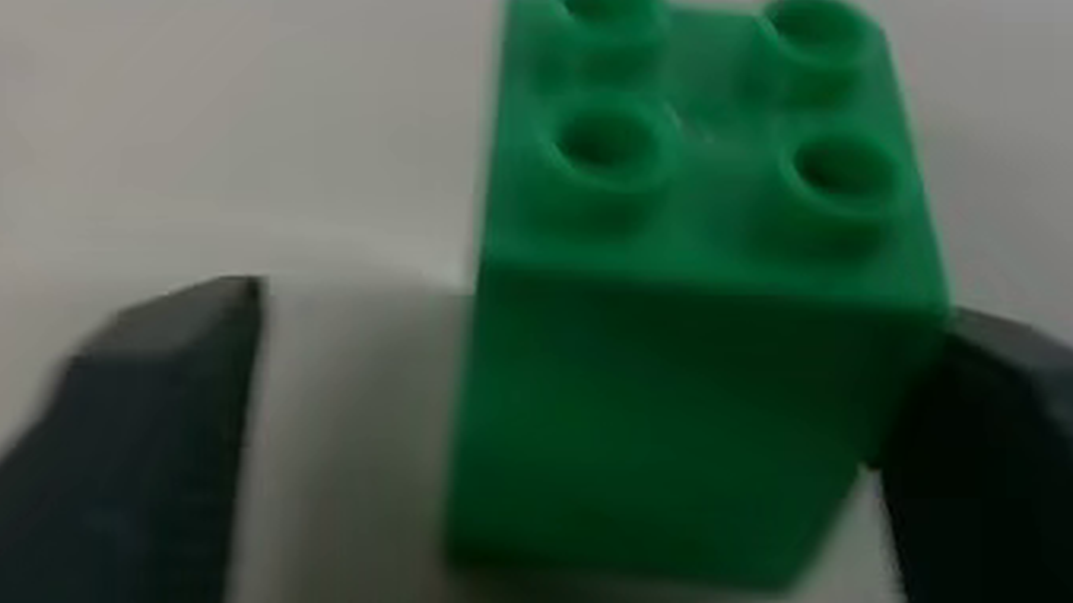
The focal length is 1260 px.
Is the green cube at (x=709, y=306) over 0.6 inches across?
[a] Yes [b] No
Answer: [a]
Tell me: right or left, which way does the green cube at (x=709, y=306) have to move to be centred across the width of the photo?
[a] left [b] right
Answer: [a]
